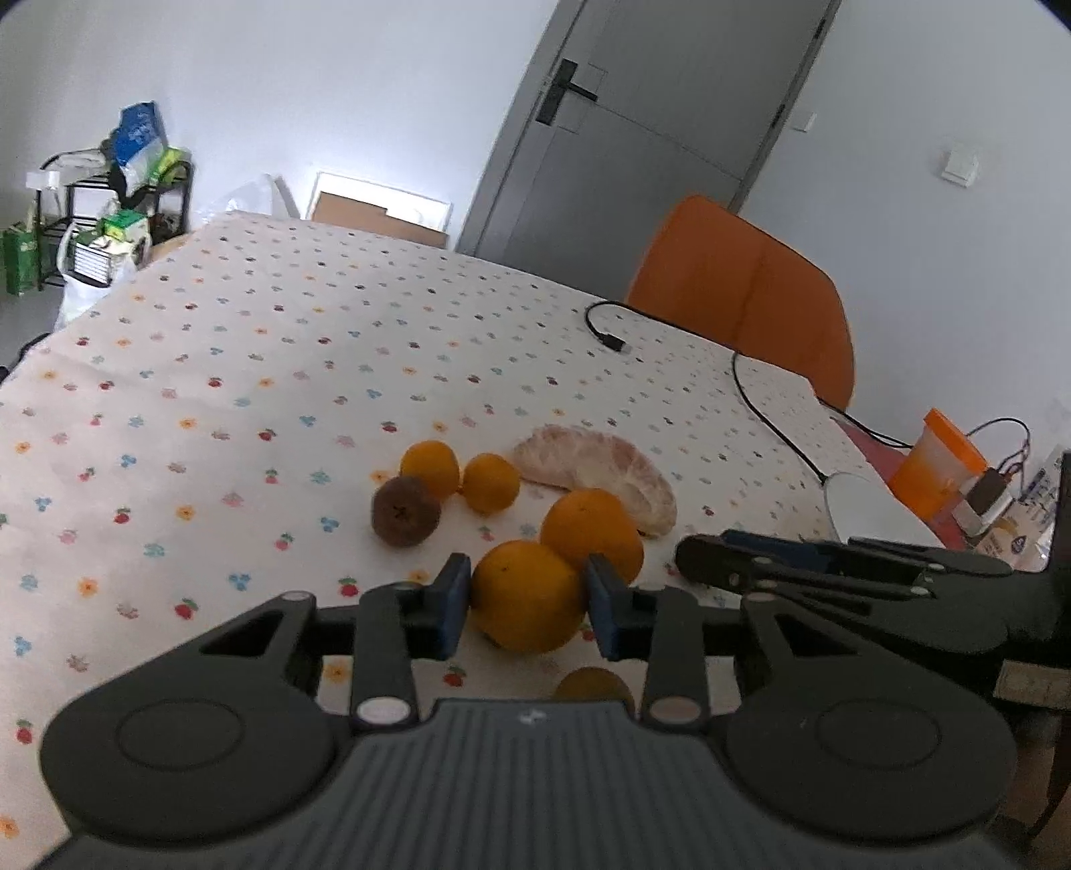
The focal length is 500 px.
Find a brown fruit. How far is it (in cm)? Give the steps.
Location: (407, 512)
Endpoints: (381, 487), (426, 538)
Size in pixels = √((426 − 381)² + (538 − 487)²) = 68 px
Physical size ≈ 2.5 cm
Distance from the camera = focal length × physical size / size in pixels = 500 × 2.5 / 68 = 18.4 cm
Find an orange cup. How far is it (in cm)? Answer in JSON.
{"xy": [942, 460], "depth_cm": 42.0}
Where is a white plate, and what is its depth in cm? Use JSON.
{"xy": [861, 508], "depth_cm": 31.5}
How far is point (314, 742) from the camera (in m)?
0.050
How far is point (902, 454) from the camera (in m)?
0.623
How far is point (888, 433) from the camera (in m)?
0.939
